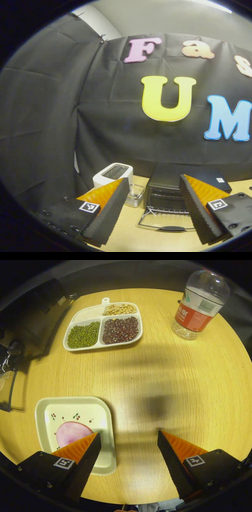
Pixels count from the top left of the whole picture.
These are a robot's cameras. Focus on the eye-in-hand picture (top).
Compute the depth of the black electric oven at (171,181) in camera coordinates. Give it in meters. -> It's about 0.350 m away.
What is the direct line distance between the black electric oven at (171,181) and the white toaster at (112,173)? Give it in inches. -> I'd say 10.8 in.
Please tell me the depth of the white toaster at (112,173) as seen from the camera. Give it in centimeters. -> Roughly 48.7 cm.
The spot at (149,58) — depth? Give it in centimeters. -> Roughly 66.8 cm.
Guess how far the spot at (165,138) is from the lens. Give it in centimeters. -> The camera is 61.8 cm from the spot at (165,138).
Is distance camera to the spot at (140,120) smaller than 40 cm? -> no
